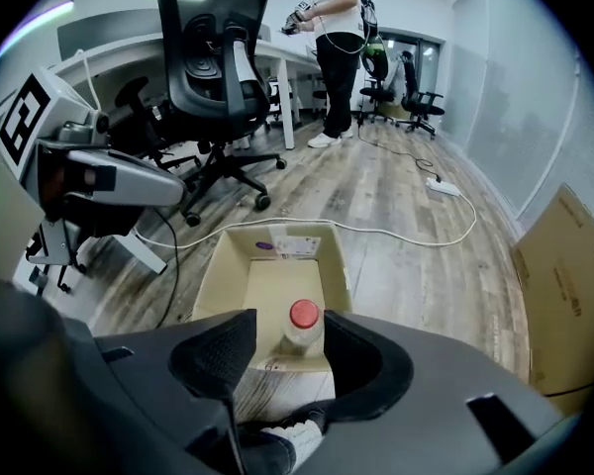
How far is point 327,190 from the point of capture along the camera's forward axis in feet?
2.299

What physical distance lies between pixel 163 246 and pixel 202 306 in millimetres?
542

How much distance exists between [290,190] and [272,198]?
0.330 ft

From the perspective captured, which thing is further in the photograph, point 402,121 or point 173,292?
point 402,121

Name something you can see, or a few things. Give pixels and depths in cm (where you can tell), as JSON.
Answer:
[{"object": "bottle", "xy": [302, 330]}, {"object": "person", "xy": [338, 43]}, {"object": "box", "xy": [267, 280], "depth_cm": 42.5}, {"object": "black office chair", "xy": [218, 72]}]

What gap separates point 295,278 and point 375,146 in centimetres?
128.6

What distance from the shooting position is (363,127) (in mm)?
1556

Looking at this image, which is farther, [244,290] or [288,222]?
[288,222]

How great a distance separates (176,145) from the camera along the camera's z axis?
2175mm

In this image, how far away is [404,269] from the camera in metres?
0.413

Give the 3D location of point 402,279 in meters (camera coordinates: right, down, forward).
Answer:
(0.321, 0.128, 0.395)

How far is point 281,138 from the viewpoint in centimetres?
137.7

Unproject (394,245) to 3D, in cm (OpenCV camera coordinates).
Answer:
(34.2, 3.0, 47.3)

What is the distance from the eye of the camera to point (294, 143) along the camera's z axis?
1.203m

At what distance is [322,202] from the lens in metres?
0.647

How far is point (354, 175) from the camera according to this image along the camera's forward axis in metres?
0.775

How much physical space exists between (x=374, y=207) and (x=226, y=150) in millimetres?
1493

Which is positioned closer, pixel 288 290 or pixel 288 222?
pixel 288 290
